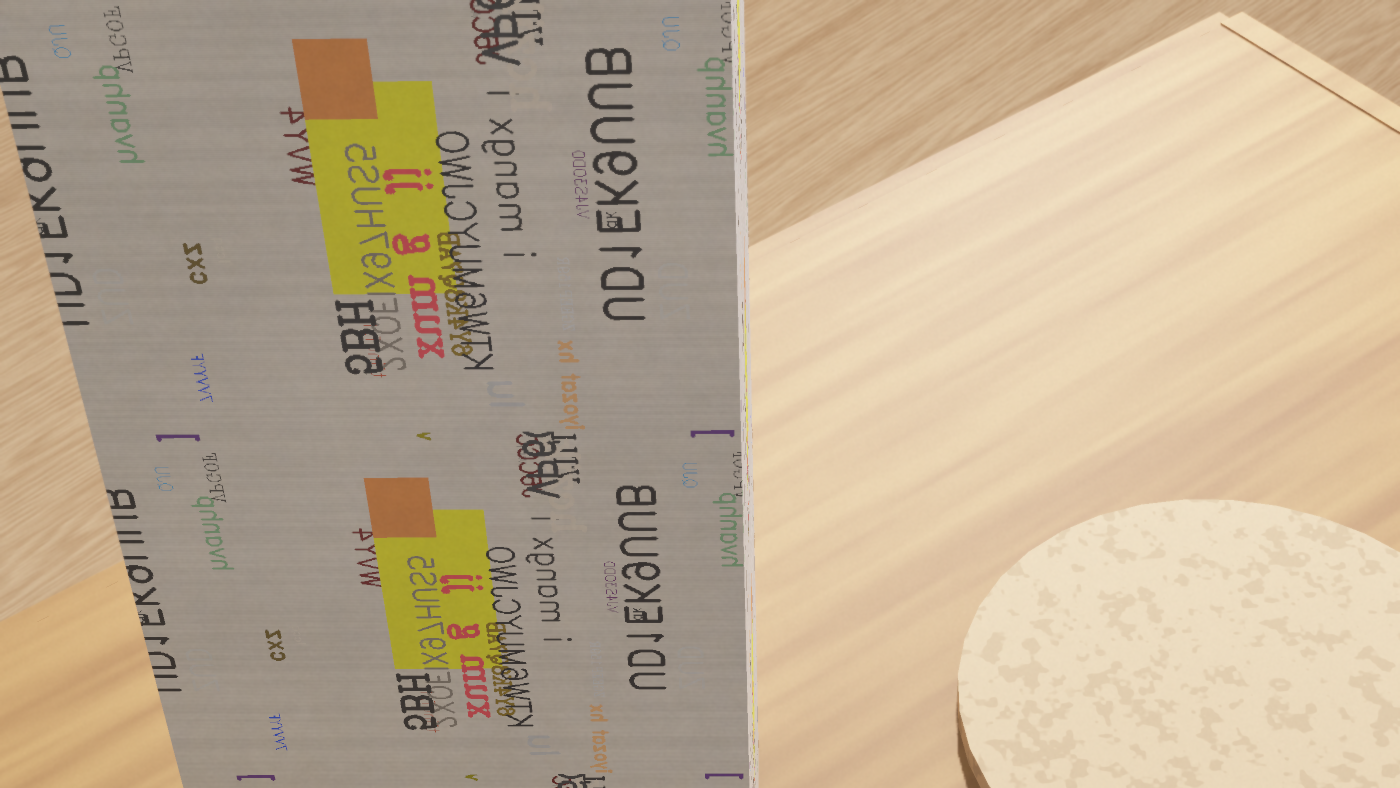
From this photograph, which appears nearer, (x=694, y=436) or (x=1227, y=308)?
(x=694, y=436)

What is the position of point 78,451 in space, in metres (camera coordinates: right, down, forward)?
(-0.552, 0.051, 2.267)

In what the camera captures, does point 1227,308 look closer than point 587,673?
No

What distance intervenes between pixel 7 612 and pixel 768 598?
1.796m

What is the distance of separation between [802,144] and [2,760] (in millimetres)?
2190

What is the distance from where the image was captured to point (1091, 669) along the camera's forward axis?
416 mm

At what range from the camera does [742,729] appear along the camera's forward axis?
0.991ft

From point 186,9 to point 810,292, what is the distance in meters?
0.269

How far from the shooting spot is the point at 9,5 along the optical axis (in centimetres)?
23.5

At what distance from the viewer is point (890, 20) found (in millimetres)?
2727

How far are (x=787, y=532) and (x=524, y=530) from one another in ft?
0.558

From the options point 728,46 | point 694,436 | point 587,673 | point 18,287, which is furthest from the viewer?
point 18,287

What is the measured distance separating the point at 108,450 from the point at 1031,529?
21.1 cm

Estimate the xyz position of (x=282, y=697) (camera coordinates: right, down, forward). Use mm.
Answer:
(-49, 36, 300)

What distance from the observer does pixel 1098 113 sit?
0.534 meters

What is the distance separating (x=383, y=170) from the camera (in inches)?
9.71

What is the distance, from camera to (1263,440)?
46.0 centimetres

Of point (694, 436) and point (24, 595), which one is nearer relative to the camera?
point (694, 436)

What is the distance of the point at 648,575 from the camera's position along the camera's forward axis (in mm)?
284

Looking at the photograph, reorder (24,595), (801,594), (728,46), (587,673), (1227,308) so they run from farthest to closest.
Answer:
(24,595), (1227,308), (801,594), (587,673), (728,46)

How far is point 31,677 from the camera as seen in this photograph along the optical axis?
42.6 cm

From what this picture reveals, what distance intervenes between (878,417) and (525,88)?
0.771ft

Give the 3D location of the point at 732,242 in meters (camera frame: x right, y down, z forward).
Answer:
(0.003, -0.015, 0.252)
